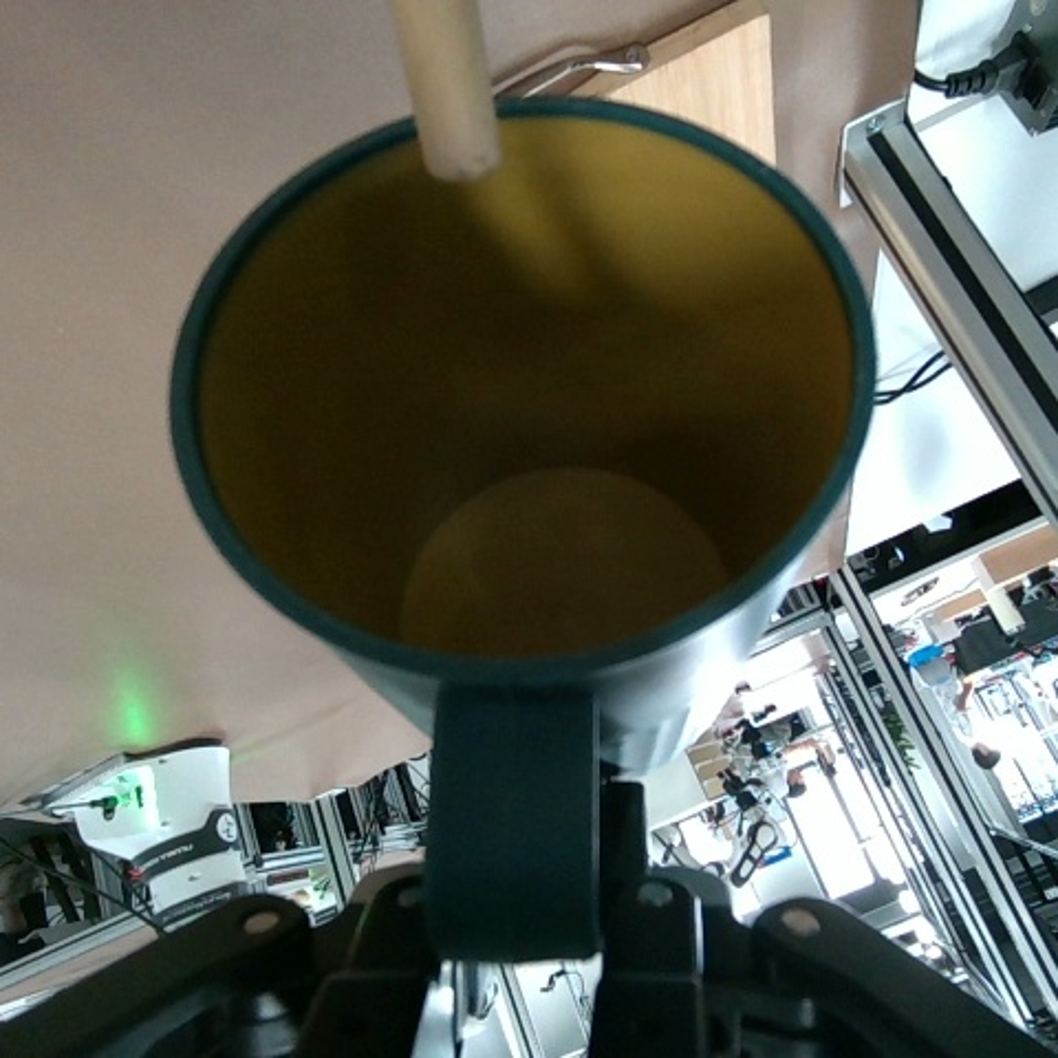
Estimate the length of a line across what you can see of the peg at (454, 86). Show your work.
Physical span ≈ 1.0 cm
Edges: (408, 94), (491, 81)
Span in the image = √((491 - 408)² + (94 - 81)²) = 84 px
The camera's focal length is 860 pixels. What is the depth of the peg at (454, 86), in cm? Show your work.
Depth = focal length · physical span / span in the image = 860 · 1.0 / 84 = 10.2 cm
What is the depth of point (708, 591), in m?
0.182
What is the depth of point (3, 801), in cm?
104.5
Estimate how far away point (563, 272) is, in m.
0.142
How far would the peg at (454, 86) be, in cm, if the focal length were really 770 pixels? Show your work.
Depth = focal length · physical span / span in the image = 770 · 1.0 / 84 = 9.2 cm
